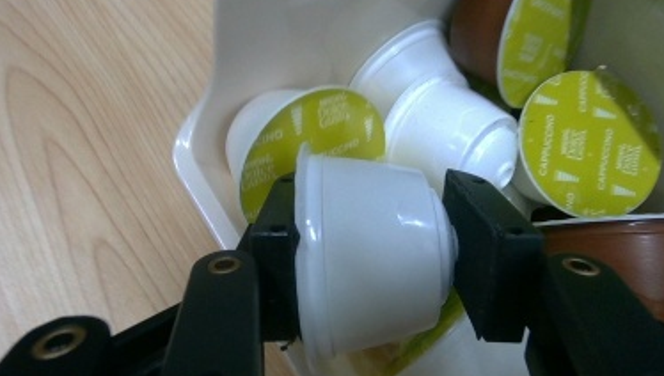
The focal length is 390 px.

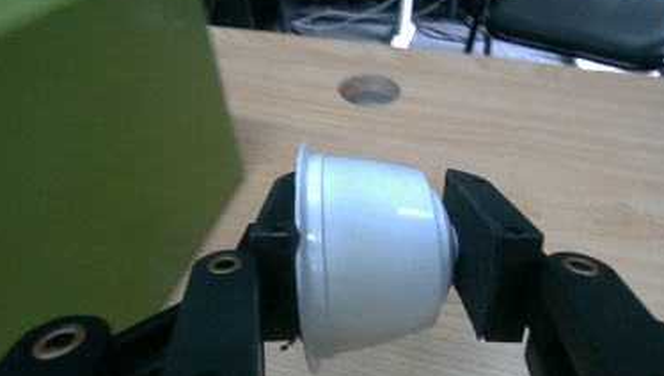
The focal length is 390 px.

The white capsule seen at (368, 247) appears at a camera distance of 76 millimeters.
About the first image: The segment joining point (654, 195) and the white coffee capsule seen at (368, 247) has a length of 132 millimeters.
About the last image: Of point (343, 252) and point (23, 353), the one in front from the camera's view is point (23, 353).
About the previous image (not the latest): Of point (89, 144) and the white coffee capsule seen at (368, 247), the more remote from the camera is point (89, 144).
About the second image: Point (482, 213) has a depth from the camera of 77 millimeters.
